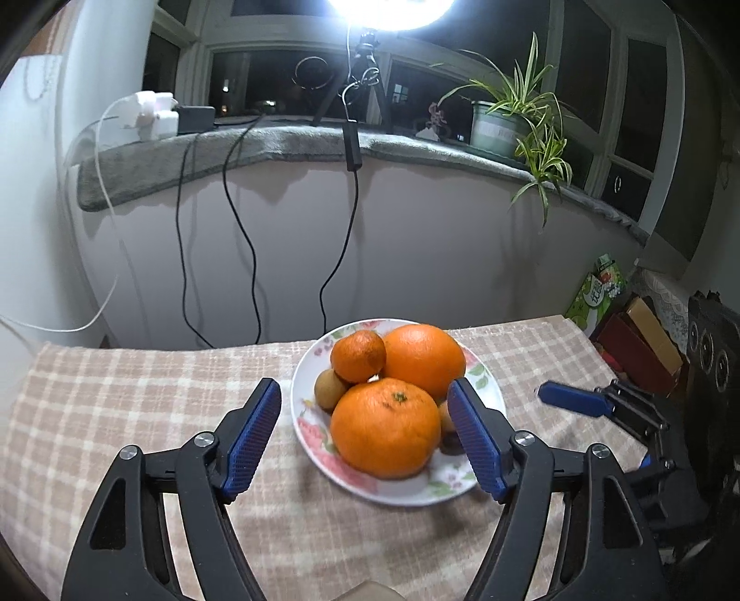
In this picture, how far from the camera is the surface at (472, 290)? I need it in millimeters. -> Approx. 558 millimeters.
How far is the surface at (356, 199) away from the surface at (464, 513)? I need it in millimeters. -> Approx. 381 millimeters.
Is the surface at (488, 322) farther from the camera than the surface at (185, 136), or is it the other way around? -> The surface at (488, 322).
